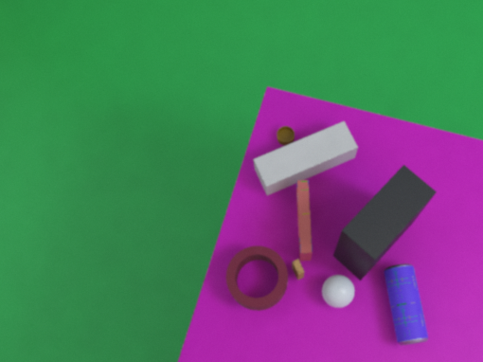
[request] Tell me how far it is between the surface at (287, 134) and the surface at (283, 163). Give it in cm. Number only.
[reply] 9.6
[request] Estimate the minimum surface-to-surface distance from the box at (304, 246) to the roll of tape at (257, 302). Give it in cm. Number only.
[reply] 3.0
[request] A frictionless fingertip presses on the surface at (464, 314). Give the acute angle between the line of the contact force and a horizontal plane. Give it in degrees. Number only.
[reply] 90
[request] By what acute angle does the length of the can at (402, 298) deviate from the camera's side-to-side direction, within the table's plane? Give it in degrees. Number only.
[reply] 84
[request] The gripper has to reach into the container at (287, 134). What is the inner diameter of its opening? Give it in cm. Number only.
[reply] 3.2
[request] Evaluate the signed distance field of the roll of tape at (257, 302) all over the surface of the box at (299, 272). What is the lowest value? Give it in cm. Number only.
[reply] 1.2
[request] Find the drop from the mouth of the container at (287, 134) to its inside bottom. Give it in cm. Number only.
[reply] 1.3
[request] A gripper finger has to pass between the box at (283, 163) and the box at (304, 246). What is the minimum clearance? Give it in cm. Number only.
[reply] 1.7
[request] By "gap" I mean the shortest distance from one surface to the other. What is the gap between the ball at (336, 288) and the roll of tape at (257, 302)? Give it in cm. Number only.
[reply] 6.3
